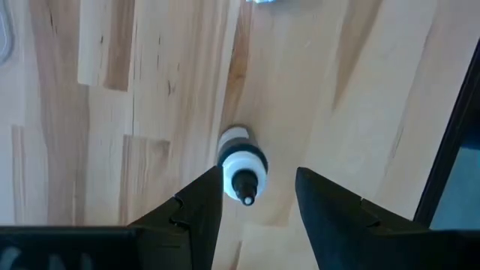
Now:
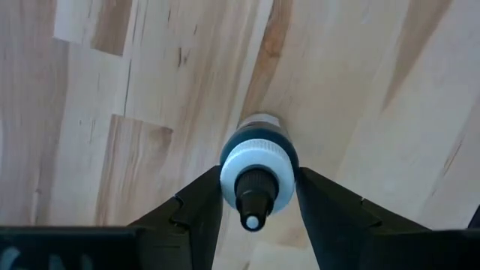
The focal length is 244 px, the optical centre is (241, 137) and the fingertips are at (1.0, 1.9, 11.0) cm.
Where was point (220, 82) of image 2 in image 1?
[201, 103]
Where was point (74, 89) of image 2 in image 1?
[95, 119]
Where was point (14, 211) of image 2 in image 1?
[59, 213]
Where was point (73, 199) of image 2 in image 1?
[101, 201]
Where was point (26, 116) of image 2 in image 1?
[63, 141]
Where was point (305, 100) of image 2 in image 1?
[268, 110]
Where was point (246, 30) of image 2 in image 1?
[216, 62]
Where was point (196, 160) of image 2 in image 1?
[190, 164]
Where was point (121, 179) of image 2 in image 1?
[135, 183]
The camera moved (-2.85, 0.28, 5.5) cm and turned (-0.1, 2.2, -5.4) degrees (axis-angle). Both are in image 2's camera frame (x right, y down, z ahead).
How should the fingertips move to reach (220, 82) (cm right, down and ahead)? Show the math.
Match in image 1: (201, 103)
Lens distortion: small
Corrected for the turn = (201, 103) rotated by (0.1, -2.2, 5.4) degrees = (195, 98)
Disparity in x = 195 − 220 = -25 px
Pixels from centre = 195 − 241 = -46 px
Depth = (focal length × move right − pixels from centre × move ahead) ÷ disparity = (244 × (-2.85) − (-46) × 5.5) ÷ (-25) = (-695.4 − (-253)) ÷ (-25) = -442.4 ÷ (-25) = 17.7 cm
Right of the camera = (x − centre x) × depth ÷ focal length = (220 − 241) × 17.7 ÷ 244 = -1.5 cm
Down from the camera = (y − centre y) × depth ÷ focal length = (82 − 137) × 17.7 ÷ 244 = -4.0 cm
From the fingertips = (right, down, depth) − fingertips = (-1.5, -4.0, 17.7) − (1.0, 1.9, 11.0) = (-2.5, -5.9, 6.7) cm
If I closed now, would that point be between the fingertips? no
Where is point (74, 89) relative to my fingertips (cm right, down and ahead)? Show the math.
Match in image 1: (95, 119)
Lens distortion: small
Corrected for the turn = (95, 119) rotated by (0.1, -2.2, 5.4) degrees = (84, 104)
Disparity in y = 104 − 89 = 15 px
Pixels from centre = 104 − 137 = -33 px
Depth = (focal length × move down − pixels from centre × move ahead) ÷ disparity = (244 × 0.28 − (-33) × 5.5) ÷ 15 = (68.32 − (-181.5)) ÷ 15 = 249.82 ÷ 15 = 16.7 cm
Right of the camera ≈ -11.6 cm
Down from the camera ≈ -3.3 cm
From the fingertips = (right, down, depth) − fingertips = (-11.6, -3.3, 16.7) − (1.0, 1.9, 11.0) = (-12.6, -5.2, 5.7) cm
If I closed now, would that point be between the fingertips? no
